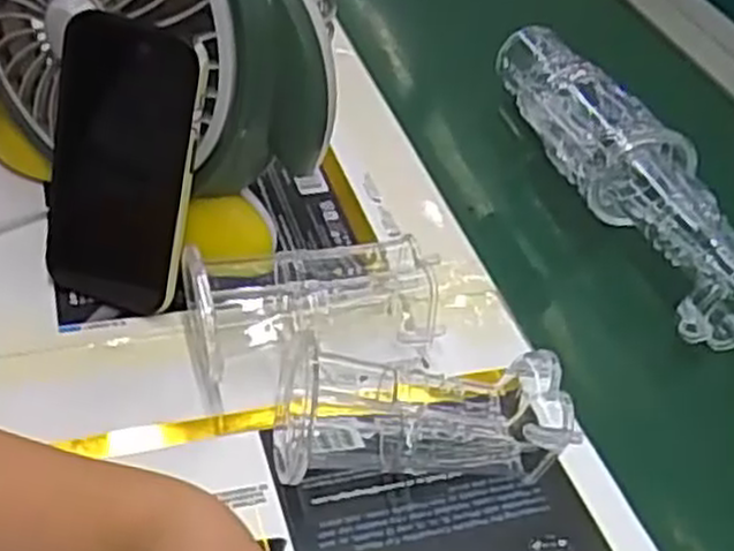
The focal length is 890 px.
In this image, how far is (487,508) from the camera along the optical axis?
1.381 feet

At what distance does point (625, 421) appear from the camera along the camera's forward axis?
54.1cm

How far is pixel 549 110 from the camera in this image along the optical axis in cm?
60.9

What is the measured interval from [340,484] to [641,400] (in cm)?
21.3

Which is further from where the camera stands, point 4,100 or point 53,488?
point 4,100

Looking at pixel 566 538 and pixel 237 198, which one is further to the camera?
pixel 237 198

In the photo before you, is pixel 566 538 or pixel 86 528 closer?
pixel 86 528

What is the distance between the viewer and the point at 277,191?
0.576 metres

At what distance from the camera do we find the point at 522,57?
684 millimetres

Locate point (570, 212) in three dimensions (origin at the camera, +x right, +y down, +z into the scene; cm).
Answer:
(13.9, -4.3, 62.5)

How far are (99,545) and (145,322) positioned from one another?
201mm

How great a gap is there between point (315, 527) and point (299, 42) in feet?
0.782

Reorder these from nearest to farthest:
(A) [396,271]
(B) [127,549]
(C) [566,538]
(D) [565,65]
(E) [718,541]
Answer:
(B) [127,549]
(C) [566,538]
(A) [396,271]
(E) [718,541]
(D) [565,65]

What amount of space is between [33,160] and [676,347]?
407 mm

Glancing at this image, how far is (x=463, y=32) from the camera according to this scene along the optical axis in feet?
4.078

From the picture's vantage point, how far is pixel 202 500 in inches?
12.21

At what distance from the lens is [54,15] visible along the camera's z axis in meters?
0.453

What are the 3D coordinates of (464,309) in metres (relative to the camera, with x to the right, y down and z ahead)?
(0.055, 0.020, 0.508)

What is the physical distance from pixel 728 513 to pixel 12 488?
412 mm

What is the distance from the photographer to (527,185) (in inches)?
26.01

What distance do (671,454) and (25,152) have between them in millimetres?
436

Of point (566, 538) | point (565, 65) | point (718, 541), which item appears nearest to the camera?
point (566, 538)

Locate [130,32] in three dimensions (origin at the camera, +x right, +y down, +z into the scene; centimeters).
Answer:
(-11.7, -12.0, 43.8)
